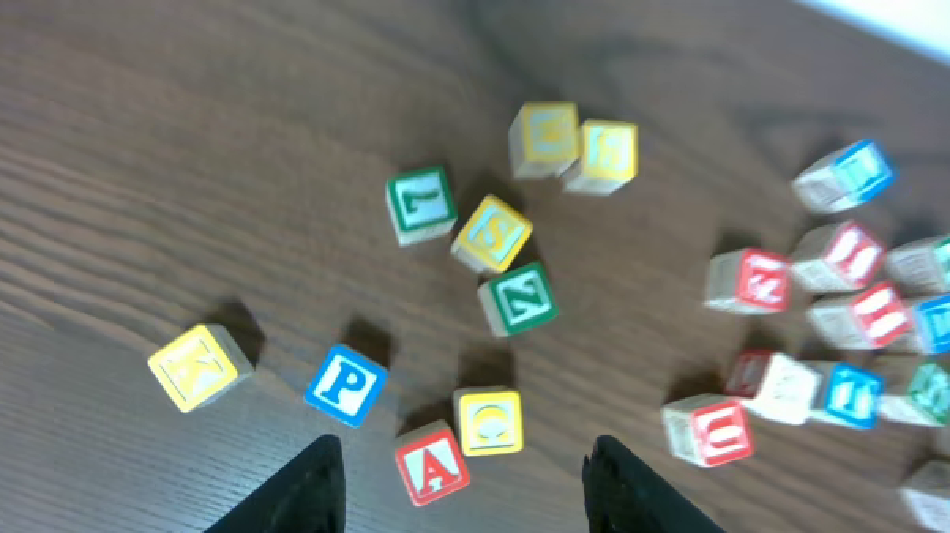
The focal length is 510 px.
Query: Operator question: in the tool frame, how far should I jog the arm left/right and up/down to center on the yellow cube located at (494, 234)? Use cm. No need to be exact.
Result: right: 2 centimetres, down: 2 centimetres
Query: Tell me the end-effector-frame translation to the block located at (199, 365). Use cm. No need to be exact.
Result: left: 12 centimetres, down: 7 centimetres, forward: 12 centimetres
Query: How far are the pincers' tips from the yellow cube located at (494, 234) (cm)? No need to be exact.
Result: approx. 18 centimetres
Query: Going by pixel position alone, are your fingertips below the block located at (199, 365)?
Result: yes
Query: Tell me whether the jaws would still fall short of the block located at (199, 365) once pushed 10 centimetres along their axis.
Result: yes
